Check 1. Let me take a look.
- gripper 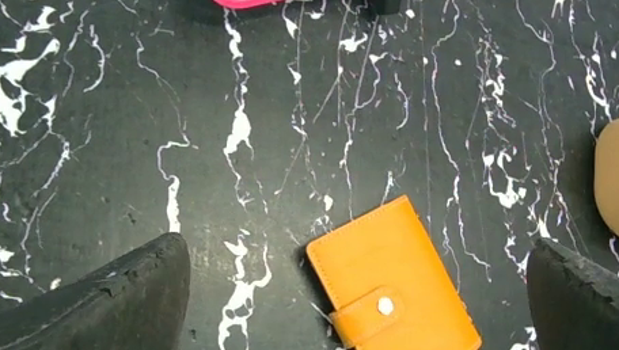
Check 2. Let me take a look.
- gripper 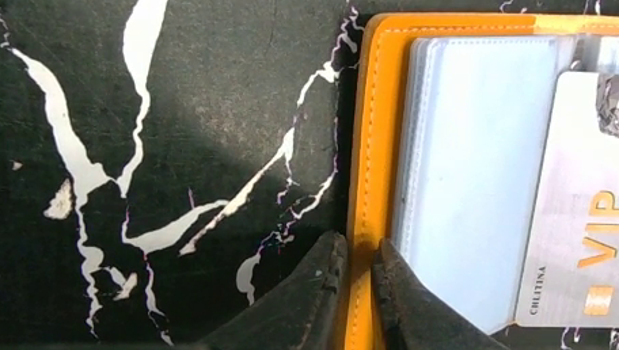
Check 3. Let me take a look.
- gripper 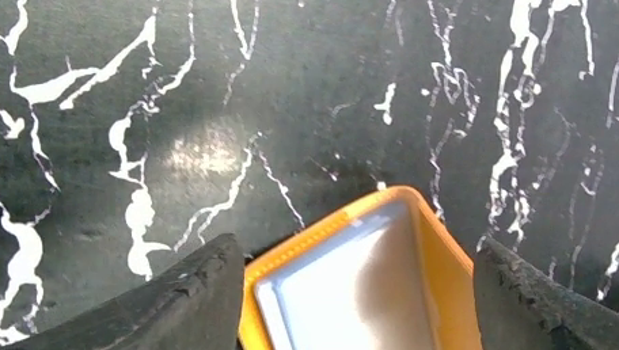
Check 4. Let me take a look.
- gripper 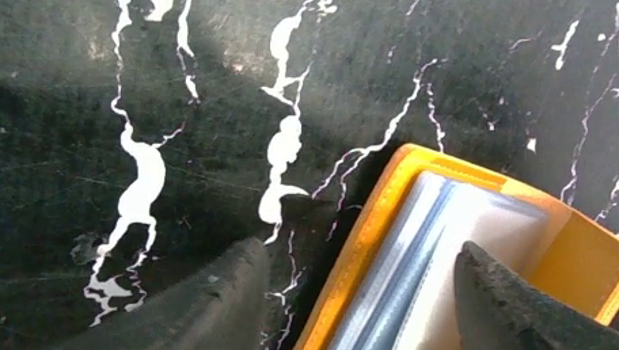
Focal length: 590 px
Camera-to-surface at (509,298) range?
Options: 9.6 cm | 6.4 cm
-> 9.6 cm
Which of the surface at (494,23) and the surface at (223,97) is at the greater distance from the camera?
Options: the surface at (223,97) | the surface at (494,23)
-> the surface at (494,23)
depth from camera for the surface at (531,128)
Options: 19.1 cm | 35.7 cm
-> 19.1 cm
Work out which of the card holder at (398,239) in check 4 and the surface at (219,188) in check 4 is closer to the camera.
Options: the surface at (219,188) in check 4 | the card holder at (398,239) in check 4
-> the surface at (219,188) in check 4
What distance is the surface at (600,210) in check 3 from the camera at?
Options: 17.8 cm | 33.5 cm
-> 33.5 cm
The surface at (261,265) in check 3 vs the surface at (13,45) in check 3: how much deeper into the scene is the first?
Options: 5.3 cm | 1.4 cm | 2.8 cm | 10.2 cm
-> 5.3 cm
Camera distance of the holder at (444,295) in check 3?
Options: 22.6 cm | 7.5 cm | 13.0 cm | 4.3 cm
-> 22.6 cm
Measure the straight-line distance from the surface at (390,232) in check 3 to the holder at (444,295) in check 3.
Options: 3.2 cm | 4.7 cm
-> 3.2 cm
